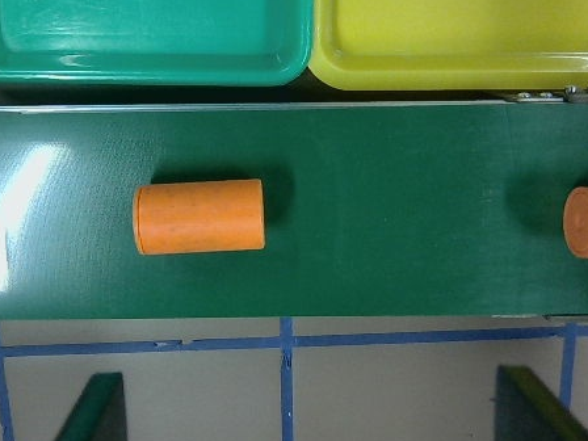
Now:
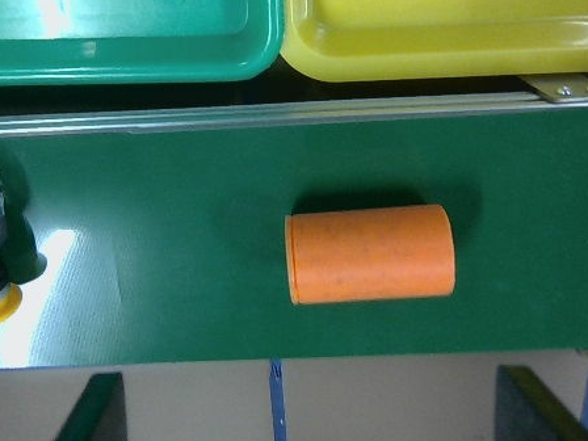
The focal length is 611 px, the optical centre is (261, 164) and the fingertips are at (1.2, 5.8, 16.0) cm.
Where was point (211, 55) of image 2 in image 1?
[247, 66]
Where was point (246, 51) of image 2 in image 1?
[278, 64]
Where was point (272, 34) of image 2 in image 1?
[301, 52]
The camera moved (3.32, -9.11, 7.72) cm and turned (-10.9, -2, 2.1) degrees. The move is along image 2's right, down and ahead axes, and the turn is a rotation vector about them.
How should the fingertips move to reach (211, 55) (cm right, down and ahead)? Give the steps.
Match in image 1: (247, 66)
Lens distortion: small
Corrected for the turn = (247, 66) rotated by (10.9, 2, -2.1) degrees = (262, -58)
Shift in y = -58 - 55 = -113 px
Pixels from centre = -58 - 164 = -222 px
Depth = (focal length * move down - pixels from centre * move ahead) / shift = (611 * (-9.11) - (-222) * 7.72) / (-113) = (-5566.21 - (-1713.84)) / (-113) = -3852.37 / (-113) = 34.1 cm
Right of the camera = (x - centre x) * depth / focal length = (211 - 261) * 34.1 / 611 = -2.8 cm
Down from the camera = (y - centre y) * depth / focal length = (55 - 164) * 34.1 / 611 = -6.1 cm
Offset = (right, down, depth) - fingertips = (-2.8, -6.1, 34.1) - (1.2, 5.8, 16.0) = (-4.0, -11.9, 18.1) cm
Between the fingers? no
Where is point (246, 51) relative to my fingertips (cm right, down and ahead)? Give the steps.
Match in image 1: (278, 64)
Lens distortion: small
Corrected for the turn = (278, 64) rotated by (10.9, 2, -2.1) degrees = (295, -62)
Shift in y = -62 - 51 = -113 px
Pixels from centre = -62 - 164 = -226 px
Depth = (focal length * move down - pixels from centre * move ahead) / shift = (611 * (-9.11) - (-226) * 7.72) / (-113) = (-5566.21 - (-1744.72)) / (-113) = -3821.49 / (-113) = 33.8 cm
Right of the camera = (x - centre x) * depth / focal length = (246 - 261) * 33.8 / 611 = -0.8 cm
Down from the camera = (y - centre y) * depth / focal length = (51 - 164) * 33.8 / 611 = -6.3 cm
Offset = (right, down, depth) - fingertips = (-0.8, -6.3, 33.8) - (1.2, 5.8, 16.0) = (-2.0, -12.1, 17.8) cm
Between the fingers? no
